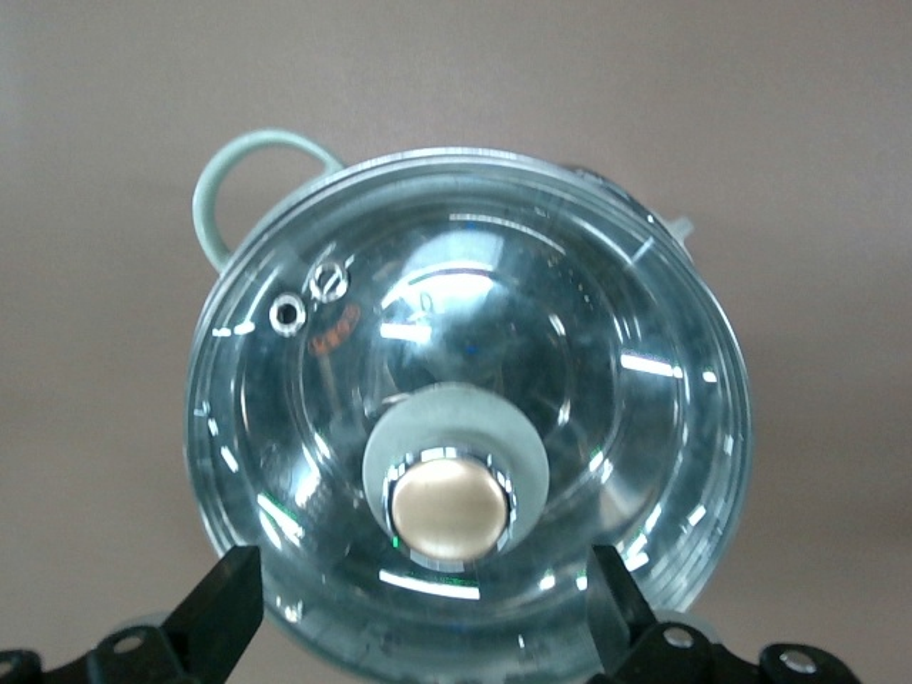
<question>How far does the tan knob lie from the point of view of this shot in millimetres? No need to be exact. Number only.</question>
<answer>179</answer>
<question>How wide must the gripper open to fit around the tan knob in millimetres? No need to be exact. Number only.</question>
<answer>38</answer>
